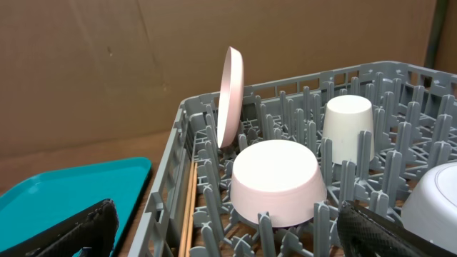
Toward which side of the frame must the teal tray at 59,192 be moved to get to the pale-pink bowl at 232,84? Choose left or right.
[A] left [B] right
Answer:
[B] right
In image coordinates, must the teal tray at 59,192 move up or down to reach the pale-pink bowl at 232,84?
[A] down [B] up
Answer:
[B] up
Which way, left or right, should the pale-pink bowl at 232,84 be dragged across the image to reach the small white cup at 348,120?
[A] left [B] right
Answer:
[B] right
